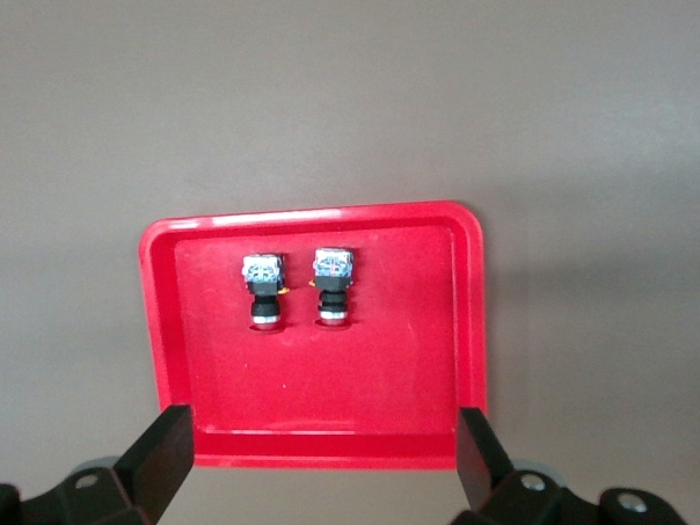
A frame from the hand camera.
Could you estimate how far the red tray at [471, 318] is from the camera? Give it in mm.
419 millimeters
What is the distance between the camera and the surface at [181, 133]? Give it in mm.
449 millimeters
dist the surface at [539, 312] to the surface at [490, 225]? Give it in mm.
98 millimeters
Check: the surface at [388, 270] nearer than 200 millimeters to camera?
Nope
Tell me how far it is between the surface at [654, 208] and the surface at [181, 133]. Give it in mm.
458 millimeters
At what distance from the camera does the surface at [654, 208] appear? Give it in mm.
409 millimeters
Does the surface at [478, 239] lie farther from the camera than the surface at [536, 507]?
Yep
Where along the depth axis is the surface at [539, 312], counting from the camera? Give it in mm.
436 millimeters
